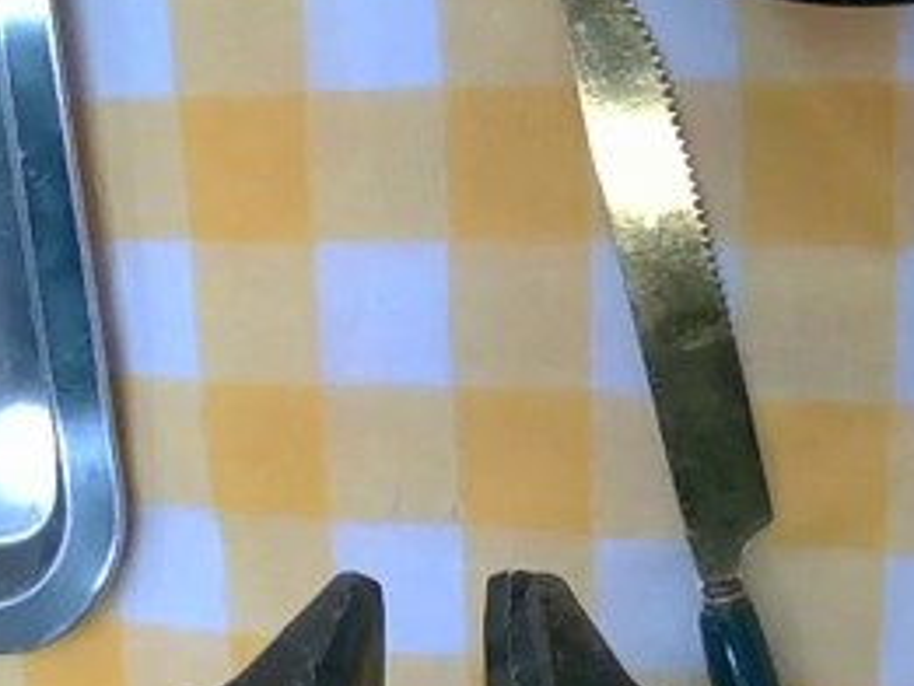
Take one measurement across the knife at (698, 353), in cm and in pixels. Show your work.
Actual size ≈ 1.7 cm
Edge pixels: (641, 366), (736, 345)
Size in pixels = √((736 - 641)² + (366 - 345)²) = 97 px
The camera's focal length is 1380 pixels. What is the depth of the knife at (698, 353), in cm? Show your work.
Depth = focal length × actual size / size in pixels = 1380 × 1.7 / 97 = 24.2 cm
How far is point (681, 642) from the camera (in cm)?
25.2
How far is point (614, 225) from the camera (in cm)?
23.7
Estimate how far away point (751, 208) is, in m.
0.229
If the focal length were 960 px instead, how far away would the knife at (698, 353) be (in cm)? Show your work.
Depth = focal length × actual size / size in pixels = 960 × 1.7 / 97 = 16.8 cm
